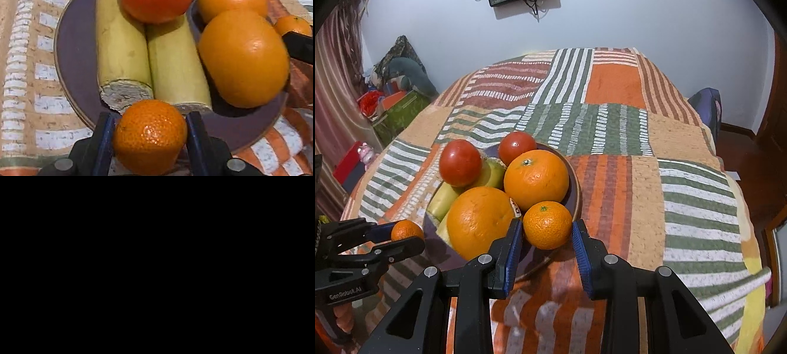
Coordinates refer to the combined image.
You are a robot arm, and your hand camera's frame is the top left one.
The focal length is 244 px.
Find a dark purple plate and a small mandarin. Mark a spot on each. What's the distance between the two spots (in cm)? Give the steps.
Dark purple plate: pixel (72, 55), depth ≈ 16.8 cm
Small mandarin: pixel (149, 136), depth ≈ 10.0 cm
Offset in the image plane ≈ 6.6 cm
Depth offset = 16.8 - 10.0 = 6.8 cm
Distance = sqrt(offset in the image plane^2 + depth offset^2) = sqrt(6.6^2 + 6.8^2) = 9.5 cm
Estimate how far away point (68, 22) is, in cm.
18.4
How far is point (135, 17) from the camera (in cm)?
15.5
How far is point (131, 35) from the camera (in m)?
0.157
